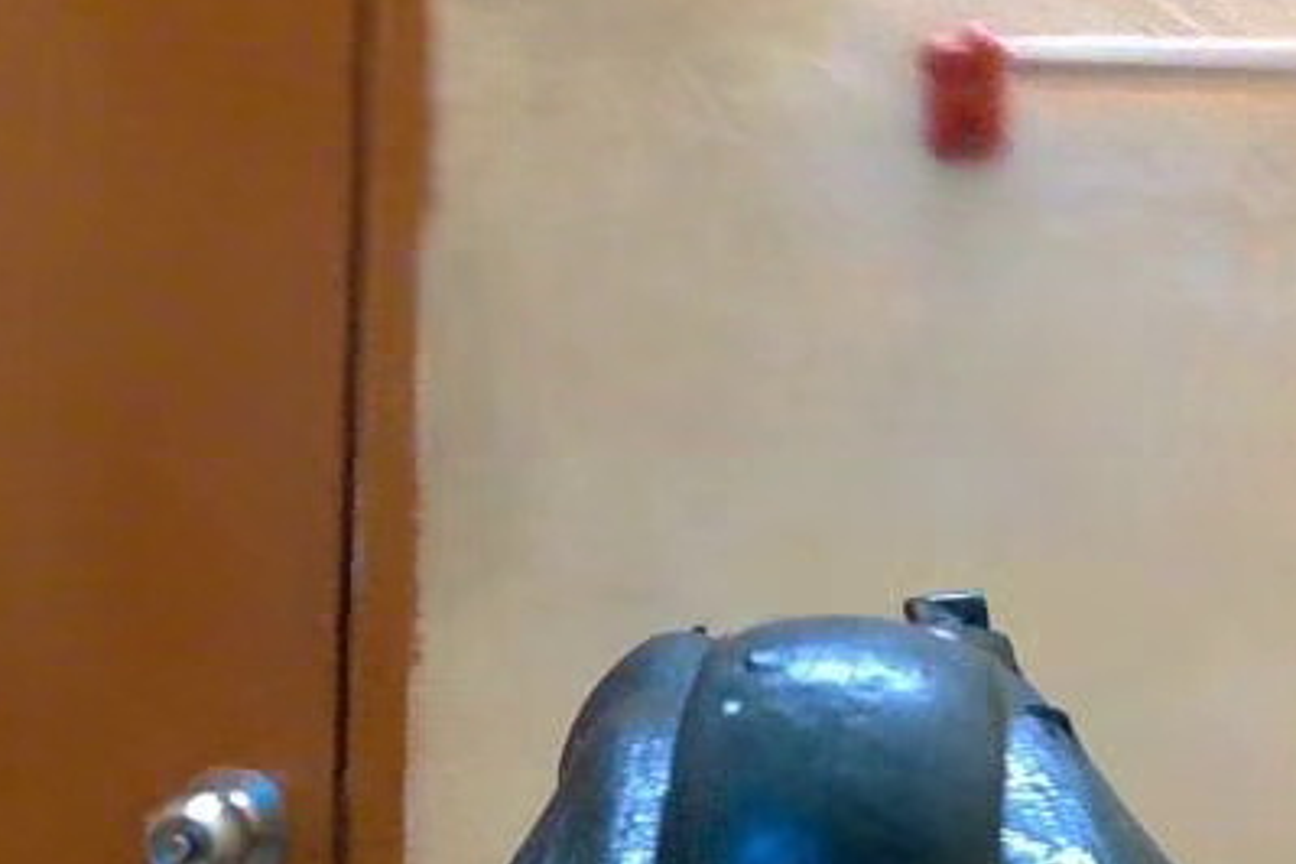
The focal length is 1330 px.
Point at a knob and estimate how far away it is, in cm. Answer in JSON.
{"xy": [209, 833], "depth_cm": 61.7}
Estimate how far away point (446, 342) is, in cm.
64.8
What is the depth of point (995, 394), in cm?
61.6
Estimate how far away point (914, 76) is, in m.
0.610
